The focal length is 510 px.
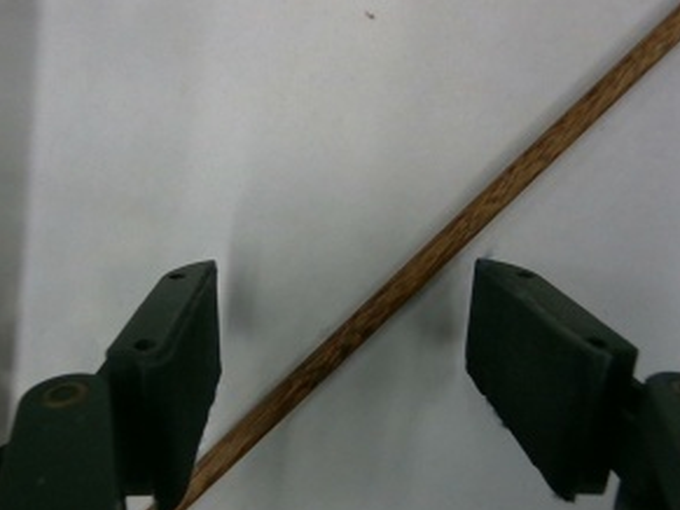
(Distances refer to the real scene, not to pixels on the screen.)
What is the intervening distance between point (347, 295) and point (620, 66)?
74 millimetres

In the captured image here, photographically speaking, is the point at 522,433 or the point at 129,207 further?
the point at 129,207

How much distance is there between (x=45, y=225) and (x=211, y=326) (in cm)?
5.6

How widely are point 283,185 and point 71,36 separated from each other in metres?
0.06

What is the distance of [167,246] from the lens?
0.376 ft

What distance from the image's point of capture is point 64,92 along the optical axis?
0.11 metres

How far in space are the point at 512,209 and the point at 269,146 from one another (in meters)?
0.06

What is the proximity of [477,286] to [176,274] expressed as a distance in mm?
54

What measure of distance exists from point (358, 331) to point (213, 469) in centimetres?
4.9

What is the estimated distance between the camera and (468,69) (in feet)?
0.36

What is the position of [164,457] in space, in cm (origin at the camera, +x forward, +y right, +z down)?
(6.6, -2.4, 2.7)

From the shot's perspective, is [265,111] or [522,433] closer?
[522,433]

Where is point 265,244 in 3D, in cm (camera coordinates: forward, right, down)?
(11.4, -1.7, -0.2)

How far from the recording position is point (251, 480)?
12.1 centimetres

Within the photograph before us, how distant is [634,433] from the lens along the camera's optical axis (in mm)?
66

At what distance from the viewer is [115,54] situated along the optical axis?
0.11 metres

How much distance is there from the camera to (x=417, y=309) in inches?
4.55

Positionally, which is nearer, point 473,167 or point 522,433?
point 522,433

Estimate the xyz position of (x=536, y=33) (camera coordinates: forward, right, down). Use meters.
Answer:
(0.108, 0.040, -0.046)

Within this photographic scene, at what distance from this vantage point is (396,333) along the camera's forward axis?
0.12 m

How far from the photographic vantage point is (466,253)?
114 mm
